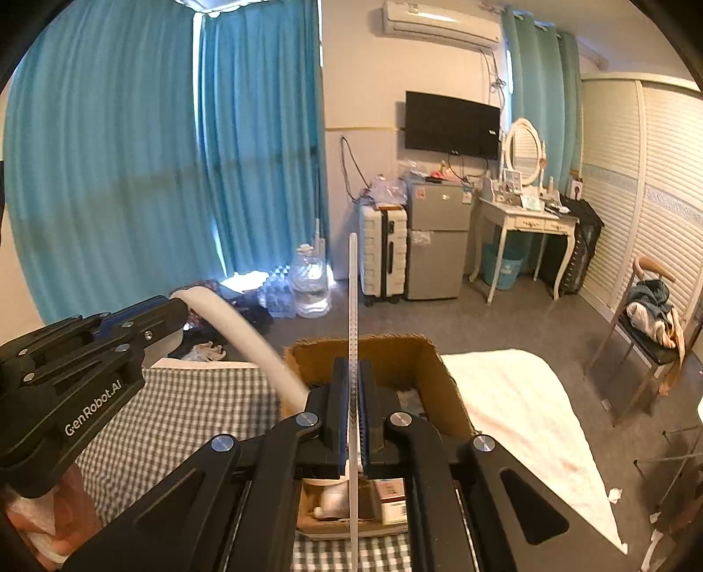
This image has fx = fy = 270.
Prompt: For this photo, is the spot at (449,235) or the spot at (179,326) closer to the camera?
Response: The spot at (179,326).

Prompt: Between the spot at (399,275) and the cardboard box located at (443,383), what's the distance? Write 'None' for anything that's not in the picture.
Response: 1.40 m.

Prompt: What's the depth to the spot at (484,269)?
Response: 1.97 m.

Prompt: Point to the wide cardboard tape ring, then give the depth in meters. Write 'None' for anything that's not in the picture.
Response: None

